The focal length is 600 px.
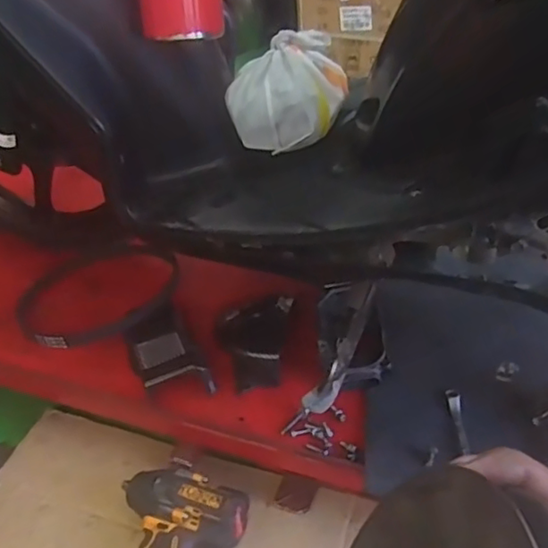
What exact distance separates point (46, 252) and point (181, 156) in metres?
0.400

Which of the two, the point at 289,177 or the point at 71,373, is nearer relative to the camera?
the point at 289,177

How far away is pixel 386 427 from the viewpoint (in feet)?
2.562

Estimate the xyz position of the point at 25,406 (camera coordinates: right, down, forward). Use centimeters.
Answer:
(-42.2, 22.5, 101.9)

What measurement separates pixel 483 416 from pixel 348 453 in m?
0.190

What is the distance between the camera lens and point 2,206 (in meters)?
1.098

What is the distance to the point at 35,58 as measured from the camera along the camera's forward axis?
2.088ft

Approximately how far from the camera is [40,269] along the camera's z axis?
105.4cm

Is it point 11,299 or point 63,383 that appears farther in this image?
point 11,299

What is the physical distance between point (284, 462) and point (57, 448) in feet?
1.257

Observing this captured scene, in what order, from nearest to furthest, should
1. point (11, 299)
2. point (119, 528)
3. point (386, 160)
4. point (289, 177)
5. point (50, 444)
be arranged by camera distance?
point (386, 160), point (289, 177), point (119, 528), point (50, 444), point (11, 299)

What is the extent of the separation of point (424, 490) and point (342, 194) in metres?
0.479

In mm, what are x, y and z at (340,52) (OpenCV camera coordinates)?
(235, -788, 2167)

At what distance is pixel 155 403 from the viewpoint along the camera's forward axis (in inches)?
31.35

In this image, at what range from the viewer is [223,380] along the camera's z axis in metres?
0.824

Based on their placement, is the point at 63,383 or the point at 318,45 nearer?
the point at 318,45

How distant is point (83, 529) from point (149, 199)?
1.512 feet

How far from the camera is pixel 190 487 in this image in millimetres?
782

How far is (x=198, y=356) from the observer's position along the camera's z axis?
83.3 cm

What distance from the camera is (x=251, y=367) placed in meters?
0.828

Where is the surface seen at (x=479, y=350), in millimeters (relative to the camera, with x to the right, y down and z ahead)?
(305, 114, 893)

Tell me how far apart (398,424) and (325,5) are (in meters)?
1.707

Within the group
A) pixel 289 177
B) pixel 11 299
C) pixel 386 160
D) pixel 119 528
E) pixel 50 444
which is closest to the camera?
pixel 386 160
